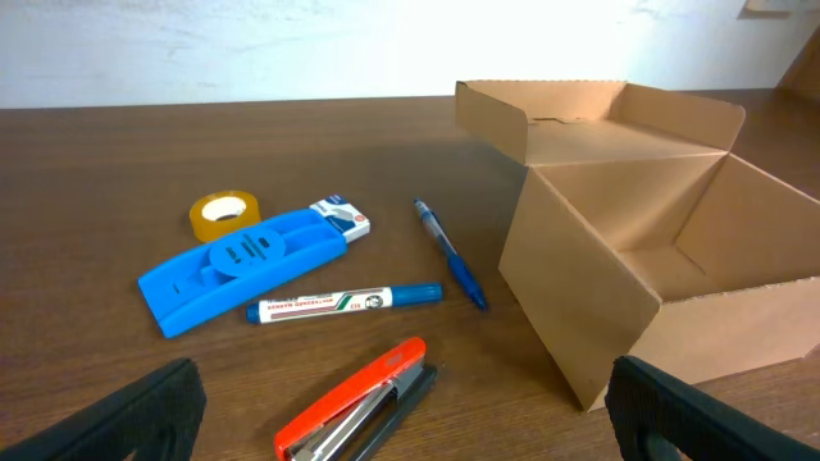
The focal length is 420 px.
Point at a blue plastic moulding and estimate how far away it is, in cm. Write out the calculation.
Pixel: (221, 274)
Opposite edges: (150, 309), (355, 209)
Apparent size = sqrt((355 - 150)^2 + (309 - 209)^2) = 228 px
Actual size: about 17.3 cm
Distance from the camera = focal length * actual size / apparent size = 420 * 17.3 / 228 = 31.9 cm
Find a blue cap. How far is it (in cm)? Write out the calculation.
Pixel: (419, 293)
Opposite edges: (392, 296), (441, 290)
Apparent size = sqrt((441 - 392)^2 + (296 - 290)^2) = 49 px
Actual size: about 3.7 cm
Distance from the camera = focal length * actual size / apparent size = 420 * 3.7 / 49 = 31.7 cm
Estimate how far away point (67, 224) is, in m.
0.351
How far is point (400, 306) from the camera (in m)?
0.315
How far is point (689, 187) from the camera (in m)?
0.356
